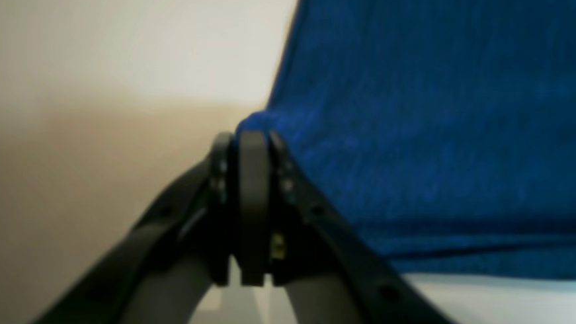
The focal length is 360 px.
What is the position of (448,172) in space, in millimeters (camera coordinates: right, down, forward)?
(64, 5, 154)

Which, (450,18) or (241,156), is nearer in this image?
(241,156)

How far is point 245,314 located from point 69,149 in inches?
4.61

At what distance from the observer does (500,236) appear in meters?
0.15

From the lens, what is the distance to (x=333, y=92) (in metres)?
0.16

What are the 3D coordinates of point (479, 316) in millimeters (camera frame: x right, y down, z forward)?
(73, 60, 146)

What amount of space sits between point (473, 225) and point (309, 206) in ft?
0.32

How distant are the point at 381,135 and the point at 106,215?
131 millimetres

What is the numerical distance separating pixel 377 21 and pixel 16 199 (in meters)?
0.20

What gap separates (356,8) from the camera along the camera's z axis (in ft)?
0.53

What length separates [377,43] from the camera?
0.16m

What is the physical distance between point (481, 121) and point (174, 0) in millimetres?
144

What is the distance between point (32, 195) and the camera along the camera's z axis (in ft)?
0.55

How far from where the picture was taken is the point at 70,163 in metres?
0.17

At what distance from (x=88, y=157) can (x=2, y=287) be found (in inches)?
3.31

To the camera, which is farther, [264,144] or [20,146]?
[20,146]

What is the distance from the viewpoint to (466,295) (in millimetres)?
148

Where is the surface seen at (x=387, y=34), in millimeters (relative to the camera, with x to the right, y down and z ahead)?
(42, -54, 161)

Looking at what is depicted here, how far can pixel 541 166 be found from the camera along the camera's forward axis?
15.2 cm

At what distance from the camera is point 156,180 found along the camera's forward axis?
16.2cm
